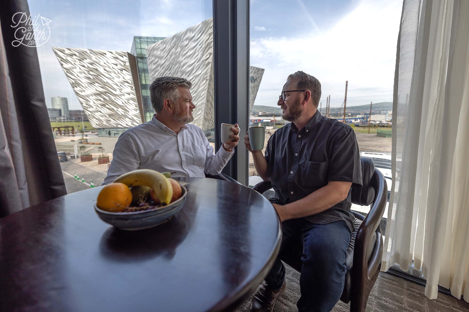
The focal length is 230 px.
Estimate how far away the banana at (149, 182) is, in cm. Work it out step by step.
Opposite edges: (117, 177), (170, 202)
True size ≈ 16.4 cm
Size in the image = sqrt((170 - 117)^2 + (202 - 177)^2) = 59 px
Distance from the camera = focal length * true size / size in the image = 230 * 16.4 / 59 = 63.9 cm
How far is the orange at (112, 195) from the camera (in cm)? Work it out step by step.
Opposite edges: (97, 197), (132, 197)
True size ≈ 9.1 cm
Size in the image = 132 - 97 = 35 px
Distance from the camera = focal length * true size / size in the image = 230 * 9.1 / 35 = 59.8 cm
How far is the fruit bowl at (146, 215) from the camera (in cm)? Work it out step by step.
Opposite edges: (95, 212), (187, 194)
True size ≈ 23.7 cm
Size in the image = sqrt((187 - 95)^2 + (212 - 194)^2) = 94 px
Distance from the camera = focal length * true size / size in the image = 230 * 23.7 / 94 = 58.0 cm
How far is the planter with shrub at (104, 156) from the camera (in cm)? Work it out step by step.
Opposite edges: (101, 146), (103, 163)
True size ≈ 13.9 cm
Size in the image = sqrt((103 - 101)^2 + (163 - 146)^2) = 17 px
Distance from the camera = focal length * true size / size in the image = 230 * 13.9 / 17 = 188.1 cm
